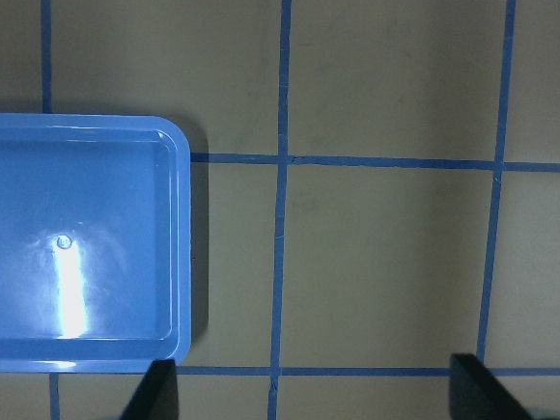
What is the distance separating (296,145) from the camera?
482mm

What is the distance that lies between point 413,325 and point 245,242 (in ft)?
0.707

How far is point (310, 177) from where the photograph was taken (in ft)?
1.599

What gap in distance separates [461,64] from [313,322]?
0.324 meters

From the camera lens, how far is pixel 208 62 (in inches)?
18.33

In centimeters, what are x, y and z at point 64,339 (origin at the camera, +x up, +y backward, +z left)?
(-14.3, -49.6, 23.9)

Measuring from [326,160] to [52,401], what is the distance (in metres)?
0.410

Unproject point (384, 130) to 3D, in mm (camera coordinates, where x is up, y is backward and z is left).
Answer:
(86, -485, -113)

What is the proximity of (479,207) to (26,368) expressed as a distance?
519mm

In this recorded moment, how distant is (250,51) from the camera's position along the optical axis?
1.530 feet

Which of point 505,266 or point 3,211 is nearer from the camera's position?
point 3,211

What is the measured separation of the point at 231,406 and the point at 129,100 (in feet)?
1.179

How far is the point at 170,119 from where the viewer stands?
0.471 meters

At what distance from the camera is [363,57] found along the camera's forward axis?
0.473 meters

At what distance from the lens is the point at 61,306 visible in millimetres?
491

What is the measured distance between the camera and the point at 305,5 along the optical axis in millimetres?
463

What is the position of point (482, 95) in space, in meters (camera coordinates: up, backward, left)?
(0.124, -0.485, -0.219)

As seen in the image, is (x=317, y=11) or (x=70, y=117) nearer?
(x=70, y=117)

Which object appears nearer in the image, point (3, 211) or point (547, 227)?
point (3, 211)

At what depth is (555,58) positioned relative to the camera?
1.587ft

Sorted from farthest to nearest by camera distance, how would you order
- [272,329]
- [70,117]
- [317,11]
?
[272,329]
[317,11]
[70,117]

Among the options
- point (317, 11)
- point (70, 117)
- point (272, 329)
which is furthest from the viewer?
point (272, 329)

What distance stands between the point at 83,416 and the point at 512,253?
0.522m
